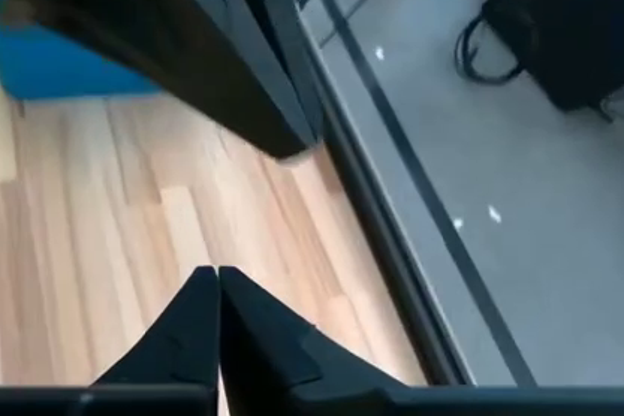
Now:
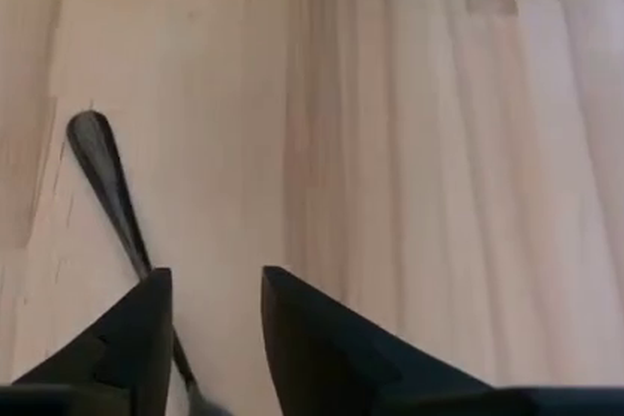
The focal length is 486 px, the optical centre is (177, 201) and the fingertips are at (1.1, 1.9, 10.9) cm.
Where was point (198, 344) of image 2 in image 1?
out of view
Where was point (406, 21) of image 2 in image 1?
[84, 221]
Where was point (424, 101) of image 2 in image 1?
[104, 281]
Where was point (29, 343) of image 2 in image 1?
out of view
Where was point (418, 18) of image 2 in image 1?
[92, 215]
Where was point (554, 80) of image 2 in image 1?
[192, 246]
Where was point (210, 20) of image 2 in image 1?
out of view
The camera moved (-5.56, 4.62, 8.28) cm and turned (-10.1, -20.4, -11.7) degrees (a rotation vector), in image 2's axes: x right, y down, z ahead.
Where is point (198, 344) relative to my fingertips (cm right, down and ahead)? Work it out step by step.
Match in image 1: out of view, so can't triangulate
Estimated depth ~ 20.1 cm
Right of the camera = (x - centre x) * depth / focal length = (198 - 177) * 20.1 / 486 = 0.9 cm
Down from the camera = (y - centre y) * depth / focal length = (344 - 201) * 20.1 / 486 = 5.9 cm
Offset = (right, down, depth) - fingertips = (0.9, 5.9, 20.1) - (1.1, 1.9, 10.9) = (-0.2, 4.0, 9.2) cm
If I closed now, would that point be between the fingertips? no
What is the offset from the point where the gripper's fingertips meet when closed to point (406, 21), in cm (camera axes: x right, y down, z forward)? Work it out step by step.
Match in image 1: (84, 221)
Lens distortion: small
Without the rotation = (84, 221) rotated by (10.1, 20.4, 11.7) degrees = (265, 133)
Parallax in x = 265 - 406 = -141 px
Pixels from centre = 265 - 177 = 88 px
Depth = (focal length * move right - pixels from centre * move ahead) / parallax = (486 * (-5.56) - 88 * 8.28) / (-141) = (-2702.16 - 728.64) / (-141) = -3430.8 / (-141) = 24.3 cm
Right of the camera = (x - centre x) * depth / focal length = (406 - 177) * 24.3 / 486 = 11.4 cm
Down from the camera = (y - centre y) * depth / focal length = (21 - 201) * 24.3 / 486 = -9.0 cm
Offset = (right, down, depth) - fingertips = (11.4, -9.0, 24.3) - (1.1, 1.9, 10.9) = (10.3, -10.9, 13.4) cm
If I closed now, would that point be between the fingertips? no
